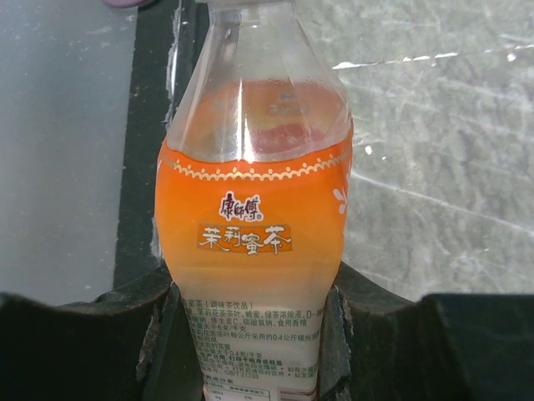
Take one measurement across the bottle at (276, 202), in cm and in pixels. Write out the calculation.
True size ≈ 5.1 cm
Opposite edges: (156, 193), (346, 208)
Apparent size = sqrt((346 - 156)^2 + (208 - 193)^2) = 191 px
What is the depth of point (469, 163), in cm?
27.1
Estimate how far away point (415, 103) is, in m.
0.290
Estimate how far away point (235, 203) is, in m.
0.079
